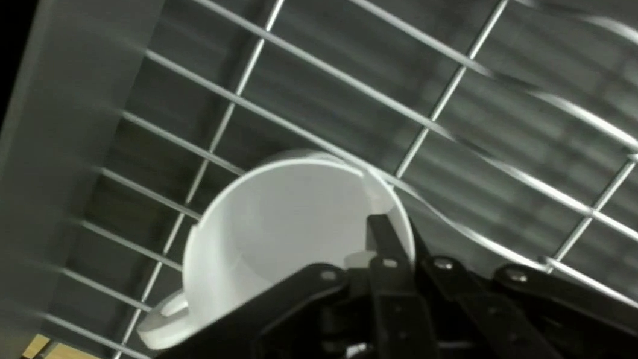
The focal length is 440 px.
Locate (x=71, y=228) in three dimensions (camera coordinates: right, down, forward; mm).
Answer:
(-123, 25, 218)

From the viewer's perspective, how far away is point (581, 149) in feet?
0.775

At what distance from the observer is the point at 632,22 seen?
0.217 metres

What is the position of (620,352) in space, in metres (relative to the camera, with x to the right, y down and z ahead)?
(0.068, 0.039, 0.099)

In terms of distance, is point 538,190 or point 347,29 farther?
point 538,190

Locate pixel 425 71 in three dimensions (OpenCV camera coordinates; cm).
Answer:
(5.3, -5.4, 22.3)

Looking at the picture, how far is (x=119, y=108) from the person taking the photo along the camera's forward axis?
8.19 inches

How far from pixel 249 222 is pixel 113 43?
3.59 inches

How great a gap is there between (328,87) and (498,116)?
0.292 ft

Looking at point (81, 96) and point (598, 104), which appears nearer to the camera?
point (81, 96)

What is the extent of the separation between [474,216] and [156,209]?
0.175m

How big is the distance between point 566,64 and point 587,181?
0.065m

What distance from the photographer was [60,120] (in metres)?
0.135

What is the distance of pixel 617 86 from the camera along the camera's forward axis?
0.745 feet

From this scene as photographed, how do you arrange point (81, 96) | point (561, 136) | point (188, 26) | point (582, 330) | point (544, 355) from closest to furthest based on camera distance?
point (544, 355), point (582, 330), point (81, 96), point (188, 26), point (561, 136)

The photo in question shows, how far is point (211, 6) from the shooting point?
0.205 m

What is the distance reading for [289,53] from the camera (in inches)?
8.62

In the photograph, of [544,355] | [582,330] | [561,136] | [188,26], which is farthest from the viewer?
[561,136]

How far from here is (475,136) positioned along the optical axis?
233mm

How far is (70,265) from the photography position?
0.246 metres

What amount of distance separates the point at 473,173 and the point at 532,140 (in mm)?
34

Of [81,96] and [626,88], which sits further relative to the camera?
[626,88]

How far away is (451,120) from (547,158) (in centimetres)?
5.7
